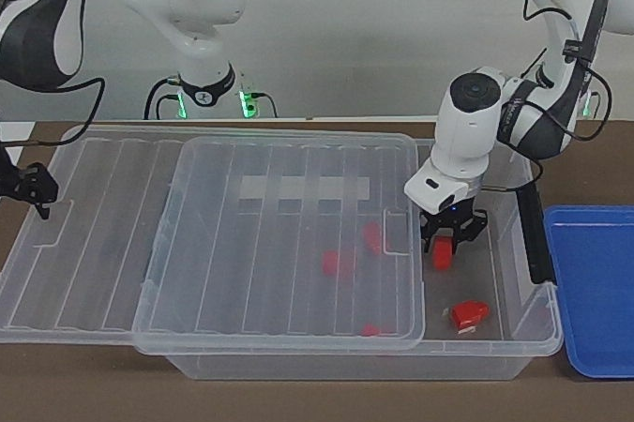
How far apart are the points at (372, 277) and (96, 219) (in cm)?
42.4
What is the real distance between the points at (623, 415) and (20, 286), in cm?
89.2
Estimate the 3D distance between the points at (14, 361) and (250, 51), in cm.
121.2
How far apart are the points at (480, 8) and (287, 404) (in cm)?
134.2
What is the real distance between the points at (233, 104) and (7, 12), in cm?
69.8
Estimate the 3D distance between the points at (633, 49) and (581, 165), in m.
0.936
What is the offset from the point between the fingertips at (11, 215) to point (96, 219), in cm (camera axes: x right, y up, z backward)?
12.4, -0.7, -0.3
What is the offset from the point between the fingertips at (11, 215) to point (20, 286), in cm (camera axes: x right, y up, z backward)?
5.7, -9.9, 7.0
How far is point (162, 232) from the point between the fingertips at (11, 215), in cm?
22.3
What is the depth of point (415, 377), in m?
0.915
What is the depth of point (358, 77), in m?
1.937
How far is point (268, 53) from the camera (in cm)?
184.4
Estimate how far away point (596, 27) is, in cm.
78.9
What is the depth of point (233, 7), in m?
1.108
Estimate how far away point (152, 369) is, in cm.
91.5
